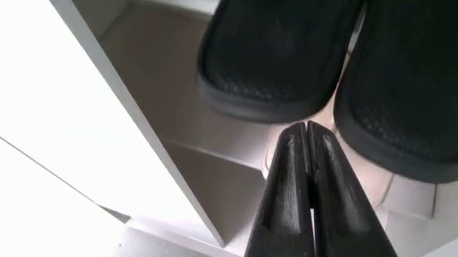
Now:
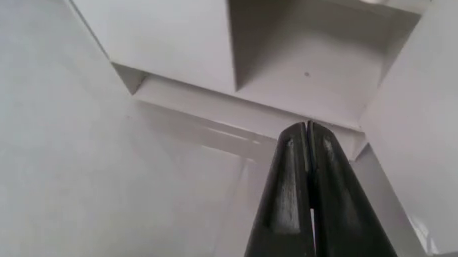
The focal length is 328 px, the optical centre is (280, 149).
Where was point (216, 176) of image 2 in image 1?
out of view
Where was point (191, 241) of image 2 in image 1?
out of view
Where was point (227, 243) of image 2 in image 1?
out of view
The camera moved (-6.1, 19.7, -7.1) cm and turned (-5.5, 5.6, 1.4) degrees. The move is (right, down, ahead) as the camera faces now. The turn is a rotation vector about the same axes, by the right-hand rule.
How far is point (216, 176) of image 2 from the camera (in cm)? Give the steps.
Same point in image 1: out of view, so can't triangulate
Depth by eye ~ 71.7 cm
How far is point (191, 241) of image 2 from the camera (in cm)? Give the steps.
Same point in image 1: out of view, so can't triangulate
Depth by eye ~ 66.8 cm
